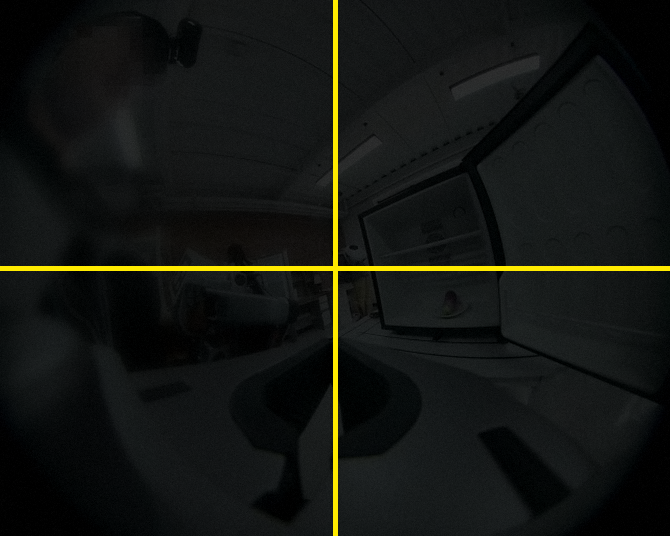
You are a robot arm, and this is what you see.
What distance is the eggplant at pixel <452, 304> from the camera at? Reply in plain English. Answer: Measured from the camera, the eggplant at pixel <452, 304> is 1.7 ft away.
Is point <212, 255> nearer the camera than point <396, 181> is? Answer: yep
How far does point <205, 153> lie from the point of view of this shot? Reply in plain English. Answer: The z-distance from the camera to point <205, 153> is 5.0 ft.
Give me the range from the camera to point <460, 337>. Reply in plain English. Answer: Along the camera's viewing axis, point <460, 337> is 1.3 ft out.
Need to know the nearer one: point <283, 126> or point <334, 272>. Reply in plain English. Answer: Point <283, 126> and point <334, 272> differ in depth, and the closer of them is point <283, 126>.
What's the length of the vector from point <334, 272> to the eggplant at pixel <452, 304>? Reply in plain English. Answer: Point <334, 272> and the eggplant at pixel <452, 304> are 11.3 ft apart.
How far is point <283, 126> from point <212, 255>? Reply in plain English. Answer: A straight line from point <283, 126> to point <212, 255> would be 7.2 ft long.
